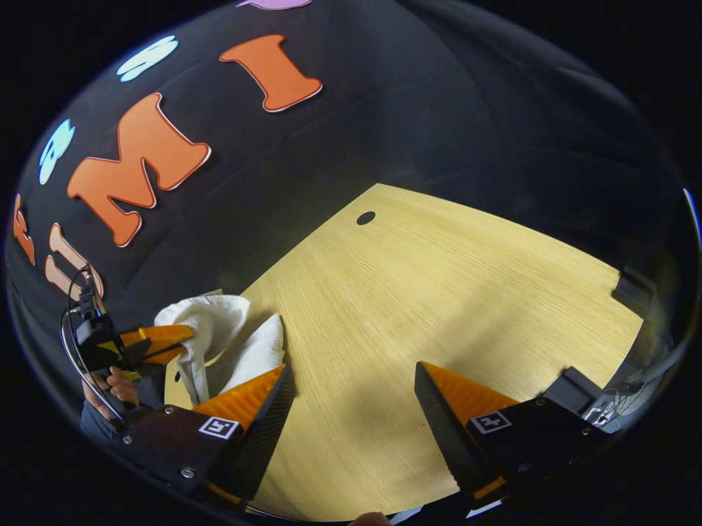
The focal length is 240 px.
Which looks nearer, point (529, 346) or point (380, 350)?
point (529, 346)

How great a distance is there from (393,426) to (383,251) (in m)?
0.340

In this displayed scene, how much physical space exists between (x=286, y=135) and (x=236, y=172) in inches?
6.17

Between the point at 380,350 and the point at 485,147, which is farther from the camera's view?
the point at 485,147

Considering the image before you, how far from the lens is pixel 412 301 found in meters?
0.333

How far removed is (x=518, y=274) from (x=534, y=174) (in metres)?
0.525

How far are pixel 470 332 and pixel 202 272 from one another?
642 mm

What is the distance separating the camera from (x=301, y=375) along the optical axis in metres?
0.326

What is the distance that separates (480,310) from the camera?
0.263 meters

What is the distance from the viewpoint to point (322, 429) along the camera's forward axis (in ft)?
0.773

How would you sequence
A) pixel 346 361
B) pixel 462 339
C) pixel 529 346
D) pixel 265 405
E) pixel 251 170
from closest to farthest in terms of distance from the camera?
pixel 265 405 → pixel 529 346 → pixel 462 339 → pixel 346 361 → pixel 251 170

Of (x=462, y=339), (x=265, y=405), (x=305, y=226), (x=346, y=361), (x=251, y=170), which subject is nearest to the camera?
(x=265, y=405)

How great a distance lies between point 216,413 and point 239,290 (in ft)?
2.096

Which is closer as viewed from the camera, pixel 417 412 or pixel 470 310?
pixel 417 412

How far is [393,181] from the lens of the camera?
2.293 ft

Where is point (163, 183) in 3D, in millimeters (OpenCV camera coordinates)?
(-429, -211, 377)

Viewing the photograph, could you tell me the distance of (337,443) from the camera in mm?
212

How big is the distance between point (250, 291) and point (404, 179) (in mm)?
609

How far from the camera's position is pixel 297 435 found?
0.778 feet

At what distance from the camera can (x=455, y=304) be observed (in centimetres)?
29.1

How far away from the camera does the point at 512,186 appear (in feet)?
1.864

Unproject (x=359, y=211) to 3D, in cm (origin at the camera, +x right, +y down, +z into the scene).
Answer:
(2.3, -15.8, 61.7)

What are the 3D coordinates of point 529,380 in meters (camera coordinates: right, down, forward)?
(0.194, 0.143, 0.166)
